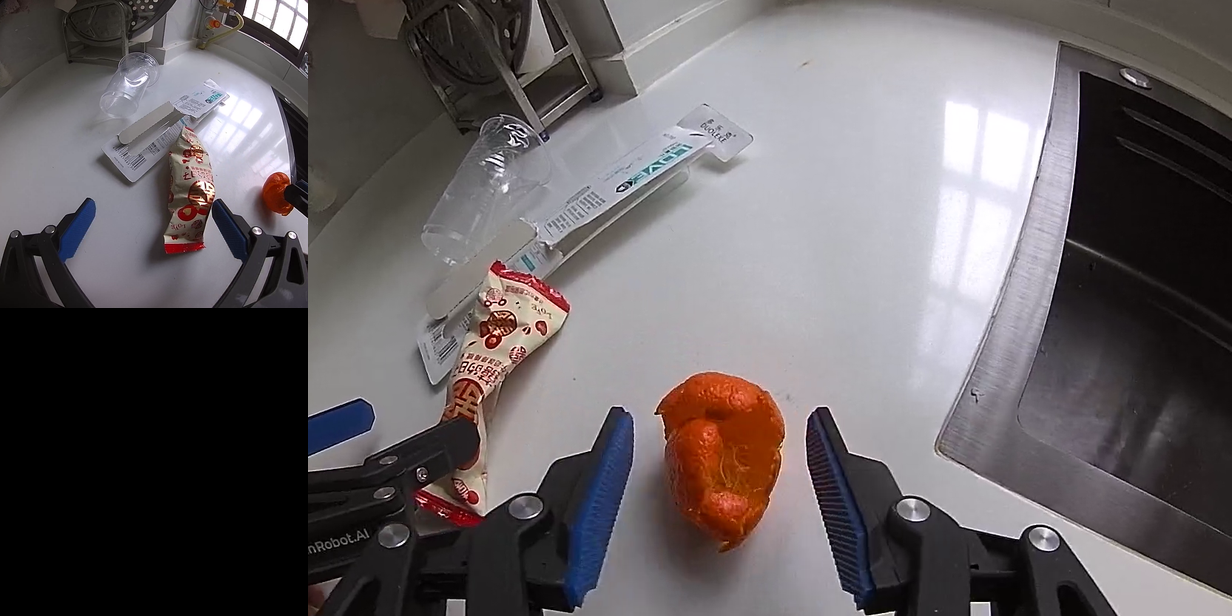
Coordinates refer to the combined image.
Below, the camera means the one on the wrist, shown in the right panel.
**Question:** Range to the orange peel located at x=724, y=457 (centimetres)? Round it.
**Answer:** 13 centimetres

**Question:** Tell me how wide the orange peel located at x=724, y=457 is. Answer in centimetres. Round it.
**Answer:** 3 centimetres

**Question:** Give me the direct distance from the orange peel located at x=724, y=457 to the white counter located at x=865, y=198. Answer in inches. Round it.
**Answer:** 6 inches

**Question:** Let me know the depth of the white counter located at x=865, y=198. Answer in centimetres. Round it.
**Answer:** 22 centimetres

